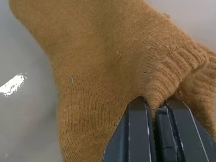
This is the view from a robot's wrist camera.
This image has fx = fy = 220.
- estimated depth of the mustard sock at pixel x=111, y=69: 4.6 inches
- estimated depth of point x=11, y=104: 6.1 inches
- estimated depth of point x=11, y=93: 6.3 inches
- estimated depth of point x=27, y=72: 6.4 inches
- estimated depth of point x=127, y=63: 4.3 inches
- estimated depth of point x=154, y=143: 2.5 inches
